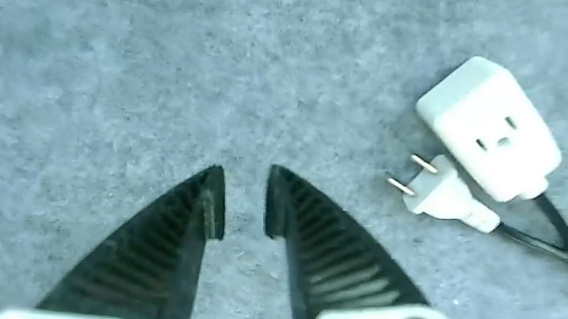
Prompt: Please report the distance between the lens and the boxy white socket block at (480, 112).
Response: roughly 15.6cm

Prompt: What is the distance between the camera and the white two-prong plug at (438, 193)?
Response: roughly 17.5cm

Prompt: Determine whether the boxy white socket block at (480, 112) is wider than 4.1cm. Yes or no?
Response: no

